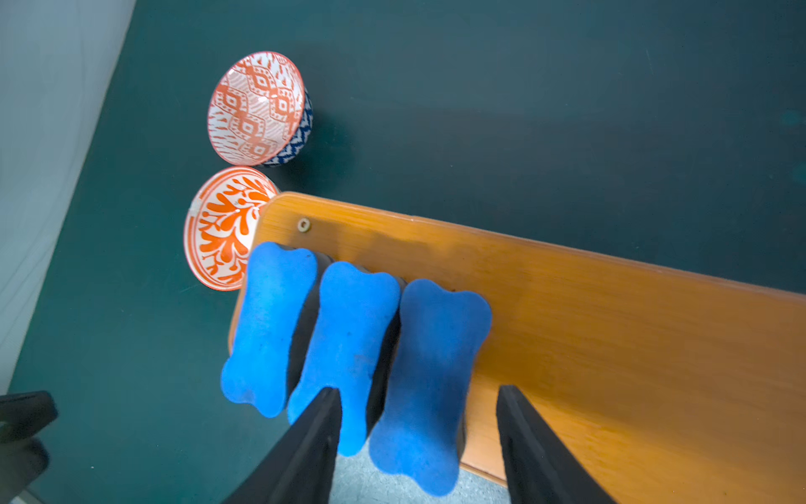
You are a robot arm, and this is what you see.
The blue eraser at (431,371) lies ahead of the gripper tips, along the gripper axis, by 1.2 cm.
